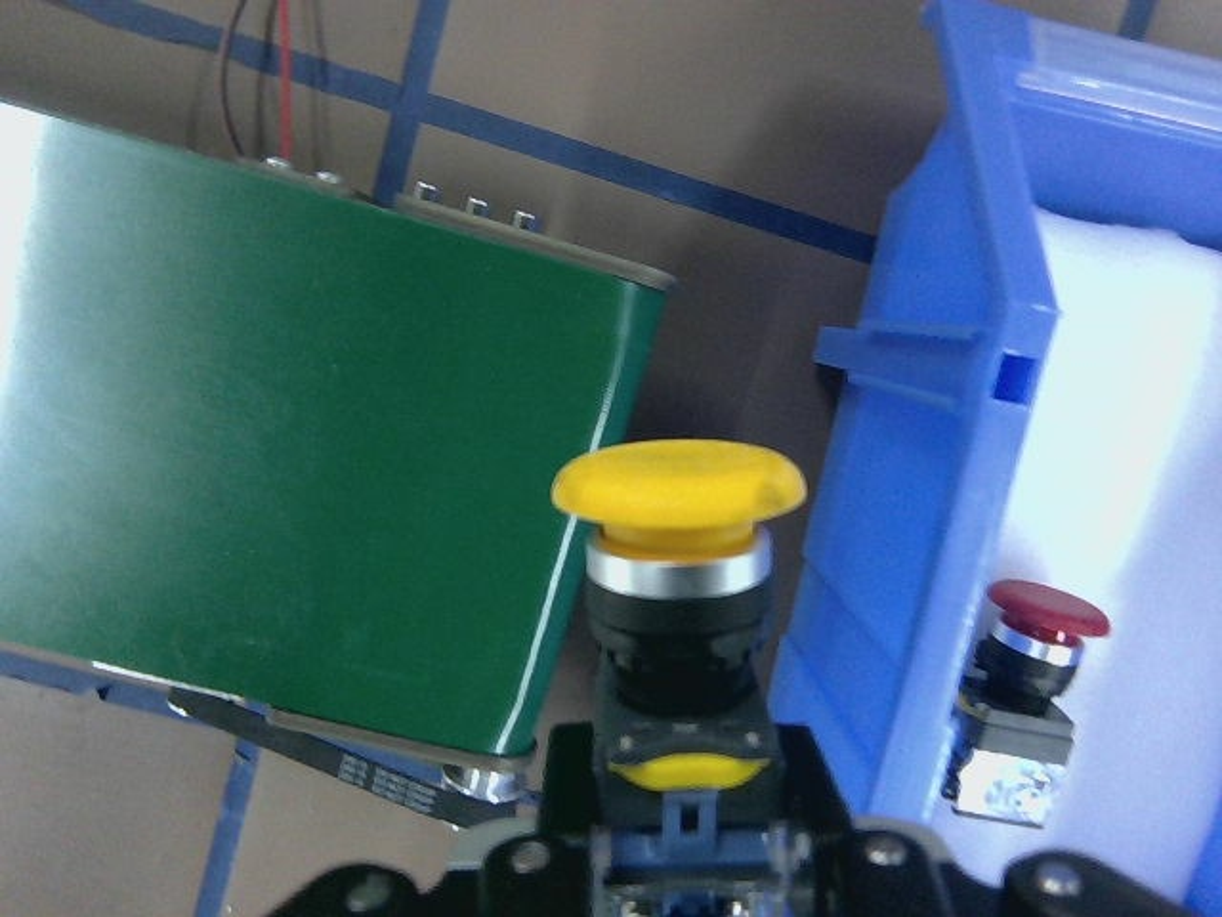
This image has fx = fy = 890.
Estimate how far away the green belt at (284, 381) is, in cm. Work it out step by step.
Real span ≈ 14.9 cm
Edges: (203, 688), (335, 191)
Span in pixels = √((335 - 203)² + (688 - 191)²) = 514 px
Depth = focal length × real span / span in pixels = 890 × 14.9 / 514 = 25.8 cm
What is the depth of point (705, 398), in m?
0.328
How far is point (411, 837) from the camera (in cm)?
35.4
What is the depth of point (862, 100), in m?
0.312
